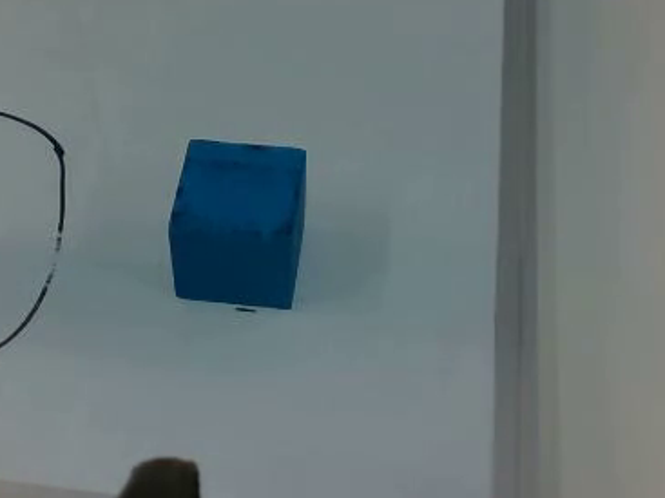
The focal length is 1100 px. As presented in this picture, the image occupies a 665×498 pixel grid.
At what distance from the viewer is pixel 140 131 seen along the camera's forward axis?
1.767 feet

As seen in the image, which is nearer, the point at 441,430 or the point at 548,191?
the point at 441,430

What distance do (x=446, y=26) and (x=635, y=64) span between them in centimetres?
9.7

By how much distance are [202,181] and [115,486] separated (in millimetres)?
125

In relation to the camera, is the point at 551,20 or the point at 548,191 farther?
the point at 551,20

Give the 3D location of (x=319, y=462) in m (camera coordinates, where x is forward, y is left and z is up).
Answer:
(0.426, 0.005, -0.082)

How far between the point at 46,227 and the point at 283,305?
119 mm

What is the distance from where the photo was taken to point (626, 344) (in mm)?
469

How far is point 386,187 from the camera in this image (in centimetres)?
51.7

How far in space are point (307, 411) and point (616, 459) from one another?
11.9 centimetres

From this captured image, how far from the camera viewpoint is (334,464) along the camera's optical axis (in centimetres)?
42.6

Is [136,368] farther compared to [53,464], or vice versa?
[136,368]

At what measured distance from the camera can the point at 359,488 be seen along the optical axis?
41.9cm

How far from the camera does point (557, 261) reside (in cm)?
49.6

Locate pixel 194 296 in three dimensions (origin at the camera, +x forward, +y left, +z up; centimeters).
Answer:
(47.1, 5.9, -2.0)

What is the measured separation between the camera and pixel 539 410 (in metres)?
0.448

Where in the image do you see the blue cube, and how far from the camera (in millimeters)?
[238, 223], 433 millimeters

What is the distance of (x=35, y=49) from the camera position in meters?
0.576
